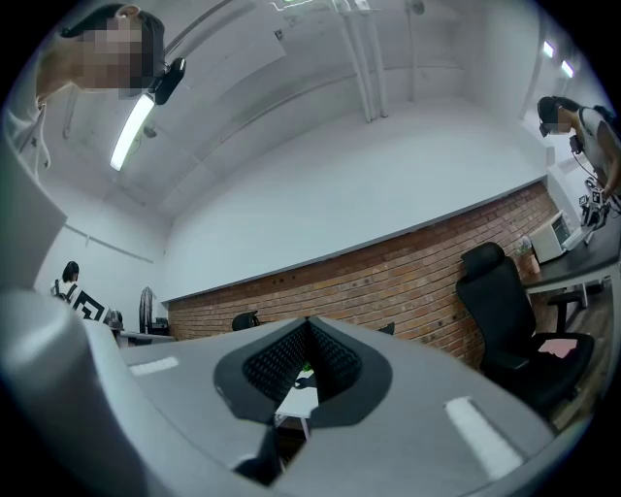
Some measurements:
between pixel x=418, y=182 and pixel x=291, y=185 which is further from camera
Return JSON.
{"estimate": "pixel x=291, y=185"}
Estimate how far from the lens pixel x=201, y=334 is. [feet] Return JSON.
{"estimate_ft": 4.5}
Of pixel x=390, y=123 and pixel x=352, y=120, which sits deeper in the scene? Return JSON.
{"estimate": "pixel x=352, y=120"}
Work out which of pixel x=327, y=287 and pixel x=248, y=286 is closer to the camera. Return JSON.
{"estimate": "pixel x=327, y=287"}
